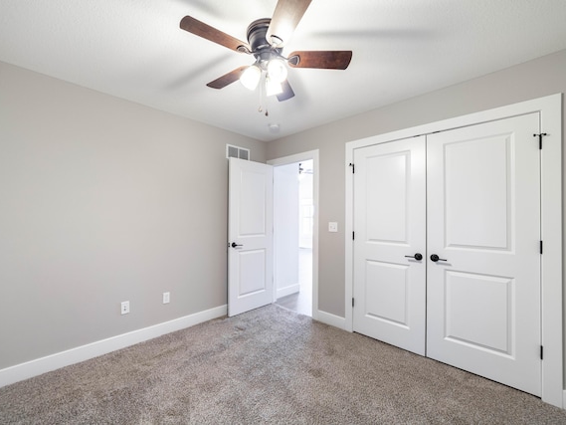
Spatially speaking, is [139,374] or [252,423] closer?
[252,423]

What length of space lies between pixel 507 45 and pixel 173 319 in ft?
12.5

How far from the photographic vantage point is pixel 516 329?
6.72 feet

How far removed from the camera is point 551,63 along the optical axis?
1.95m

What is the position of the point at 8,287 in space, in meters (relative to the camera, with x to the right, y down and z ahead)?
(-2.14, 0.58, 1.89)

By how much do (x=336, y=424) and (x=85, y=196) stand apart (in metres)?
2.69

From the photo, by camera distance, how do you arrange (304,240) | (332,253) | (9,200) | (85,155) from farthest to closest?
(304,240) > (332,253) > (85,155) > (9,200)

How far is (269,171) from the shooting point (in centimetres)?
379

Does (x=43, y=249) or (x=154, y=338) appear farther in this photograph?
(x=154, y=338)

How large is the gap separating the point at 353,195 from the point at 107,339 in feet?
9.60

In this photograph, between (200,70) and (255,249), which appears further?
(255,249)

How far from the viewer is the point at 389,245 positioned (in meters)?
2.72

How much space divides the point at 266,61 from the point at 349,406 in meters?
2.37

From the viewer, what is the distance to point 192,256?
3.07 m

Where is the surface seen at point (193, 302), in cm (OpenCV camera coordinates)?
(-110, 109, 307)

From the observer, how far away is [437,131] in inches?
95.7

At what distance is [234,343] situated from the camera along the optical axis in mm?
2604

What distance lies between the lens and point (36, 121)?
79.9 inches

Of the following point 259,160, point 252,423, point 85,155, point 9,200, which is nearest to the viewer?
point 252,423

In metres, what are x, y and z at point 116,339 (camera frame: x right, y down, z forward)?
(-1.64, 1.25, 2.44)

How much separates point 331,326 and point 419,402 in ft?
4.22

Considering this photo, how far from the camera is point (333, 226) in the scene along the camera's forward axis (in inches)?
124

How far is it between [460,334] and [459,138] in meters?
1.70
